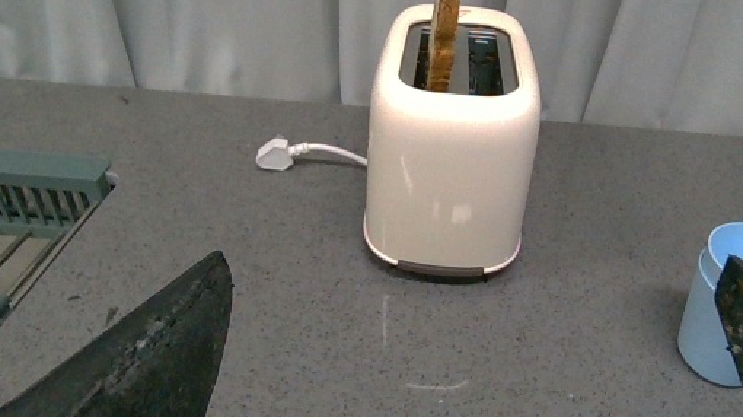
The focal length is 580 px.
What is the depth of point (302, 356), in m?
0.417
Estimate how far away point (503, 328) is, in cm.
44.9
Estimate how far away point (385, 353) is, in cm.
42.3
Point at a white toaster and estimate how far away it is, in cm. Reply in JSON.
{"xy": [450, 155], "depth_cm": 41.4}
